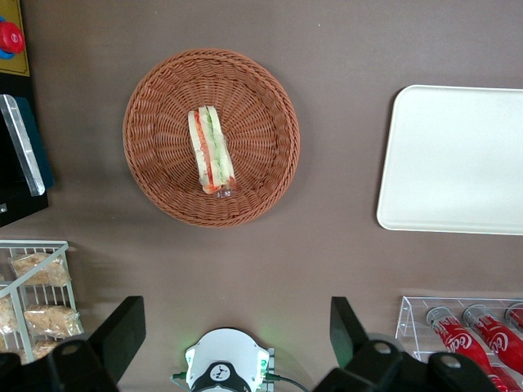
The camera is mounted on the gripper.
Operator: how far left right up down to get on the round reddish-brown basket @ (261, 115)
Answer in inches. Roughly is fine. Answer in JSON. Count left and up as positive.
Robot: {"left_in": 0, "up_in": 5}
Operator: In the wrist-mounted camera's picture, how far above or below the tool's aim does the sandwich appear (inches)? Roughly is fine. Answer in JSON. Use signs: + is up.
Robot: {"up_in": 3}
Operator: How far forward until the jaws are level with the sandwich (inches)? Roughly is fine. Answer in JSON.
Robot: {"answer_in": 13}
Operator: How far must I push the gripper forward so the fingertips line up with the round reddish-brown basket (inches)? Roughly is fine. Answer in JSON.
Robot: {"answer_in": 16}
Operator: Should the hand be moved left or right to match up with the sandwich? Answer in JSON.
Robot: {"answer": "left"}
